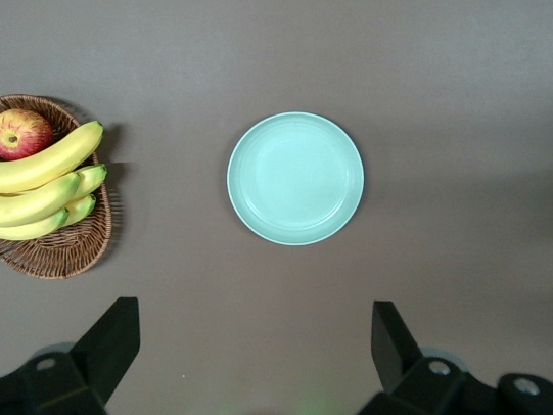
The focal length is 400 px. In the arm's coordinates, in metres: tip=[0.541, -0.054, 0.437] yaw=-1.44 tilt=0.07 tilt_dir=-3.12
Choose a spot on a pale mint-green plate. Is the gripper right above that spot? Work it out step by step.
Pale mint-green plate: at (294, 167)
Spot straight below the gripper: (276, 169)
Gap right in the picture ≈ 0.028 m
Gap up in the picture ≈ 0.003 m
Picture right, in the arm's axes = (cos(yaw), sin(yaw)) = (cos(-1.44), sin(-1.44)) = (0.130, -0.991)
Picture up, in the arm's axes = (-sin(yaw), cos(yaw)) = (0.991, 0.130)
Move = gap right × picture right + gap up × picture up = 0.028 × (0.130, -0.991) + 0.003 × (0.991, 0.130) = (0.007, -0.027) m
Goal = tip + move = (0.541, -0.054) + (0.007, -0.027) = (0.548, -0.081) m
Length of the move = √(0.007² + (-0.027)²) = 0.028 m
Lined up (within 0.02 m)? 0.028 ≥ 0.02, so no
